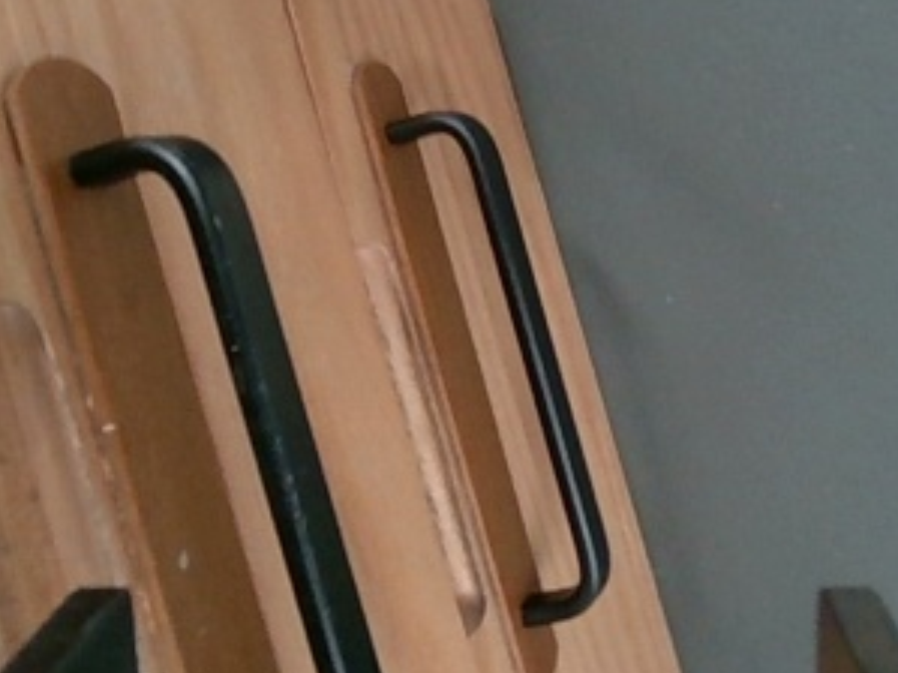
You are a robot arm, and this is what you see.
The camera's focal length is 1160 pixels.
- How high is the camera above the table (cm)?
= 45.9
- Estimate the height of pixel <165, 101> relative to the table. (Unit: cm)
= 23.9
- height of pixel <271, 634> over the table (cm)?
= 26.5
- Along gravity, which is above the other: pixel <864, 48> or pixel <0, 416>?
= pixel <0, 416>
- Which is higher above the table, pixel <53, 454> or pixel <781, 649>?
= pixel <53, 454>
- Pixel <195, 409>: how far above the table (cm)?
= 26.6
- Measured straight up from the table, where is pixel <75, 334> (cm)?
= 28.9
